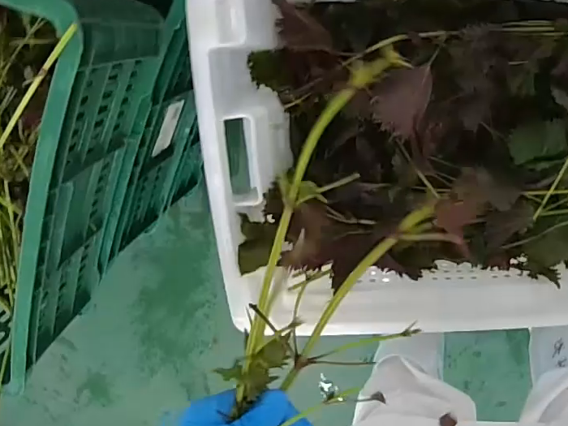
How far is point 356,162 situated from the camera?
0.578 m

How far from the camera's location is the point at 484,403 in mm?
1006

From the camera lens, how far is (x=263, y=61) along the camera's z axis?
0.584 meters

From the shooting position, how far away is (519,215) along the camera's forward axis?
21.46 inches

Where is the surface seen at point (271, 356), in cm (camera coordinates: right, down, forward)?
(-0.9, 9.3, 31.8)

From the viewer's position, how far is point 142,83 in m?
0.497

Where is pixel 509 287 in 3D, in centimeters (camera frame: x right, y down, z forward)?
(26.0, 8.4, 53.1)

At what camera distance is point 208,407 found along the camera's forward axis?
313 mm

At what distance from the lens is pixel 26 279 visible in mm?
398

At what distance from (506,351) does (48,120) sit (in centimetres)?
96.0

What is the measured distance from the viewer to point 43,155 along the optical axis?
35.6 centimetres

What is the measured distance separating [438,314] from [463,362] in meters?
0.530

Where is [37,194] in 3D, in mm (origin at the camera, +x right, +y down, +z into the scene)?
(-198, -18, 366)

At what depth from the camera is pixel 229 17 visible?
0.454m
